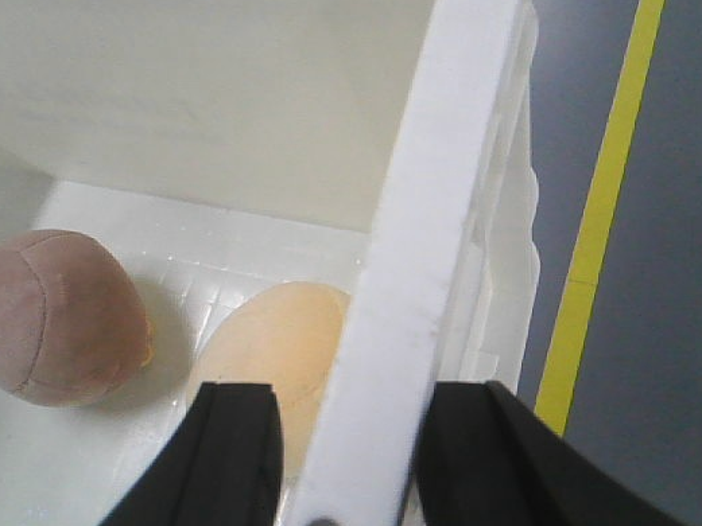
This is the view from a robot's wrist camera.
The camera is separated from point <213, 509> by 7.9 cm.
The actual distance between point <15, 479> and point <0, 275> is close to 12.3 cm.
Relative to the camera, point <0, 275> sits at a depth of 28.9 cm.
The estimated depth of point <431, 106> from the camera is 11.4 cm.
